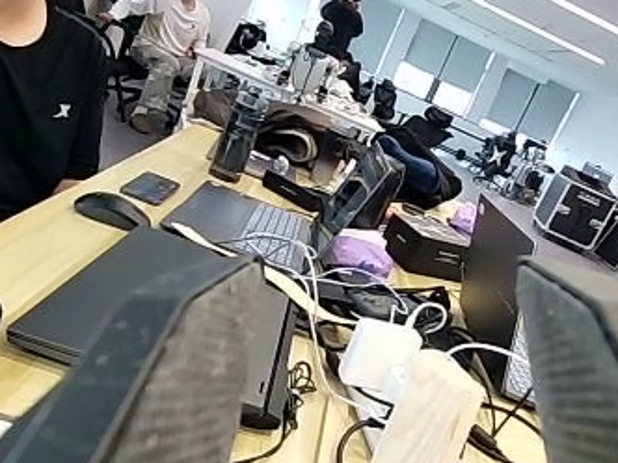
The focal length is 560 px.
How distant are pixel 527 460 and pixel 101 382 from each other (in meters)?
0.733

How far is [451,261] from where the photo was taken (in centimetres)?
127.3

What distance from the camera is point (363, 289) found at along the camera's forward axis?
948mm

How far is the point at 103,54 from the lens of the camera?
1177mm

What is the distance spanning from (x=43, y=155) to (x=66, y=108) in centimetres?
9.3

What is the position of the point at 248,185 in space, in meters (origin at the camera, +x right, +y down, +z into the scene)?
(-0.143, -0.113, 1.420)

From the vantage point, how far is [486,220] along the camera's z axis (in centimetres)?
105.2

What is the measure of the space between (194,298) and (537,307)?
0.051m

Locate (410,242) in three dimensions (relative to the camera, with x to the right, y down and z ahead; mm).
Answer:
(232, 24, 1269)

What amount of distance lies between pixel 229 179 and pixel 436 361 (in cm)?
118.2

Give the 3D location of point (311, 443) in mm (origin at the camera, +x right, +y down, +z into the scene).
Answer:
(3, 215, 568)

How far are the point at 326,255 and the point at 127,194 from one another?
1.184 feet

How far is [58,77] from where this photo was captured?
1075 mm

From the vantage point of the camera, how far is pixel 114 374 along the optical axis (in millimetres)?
65

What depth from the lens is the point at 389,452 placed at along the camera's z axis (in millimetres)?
219

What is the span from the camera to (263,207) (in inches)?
49.02

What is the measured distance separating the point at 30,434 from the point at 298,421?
0.565 m

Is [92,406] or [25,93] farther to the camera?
[25,93]

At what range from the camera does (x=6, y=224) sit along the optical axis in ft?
2.571
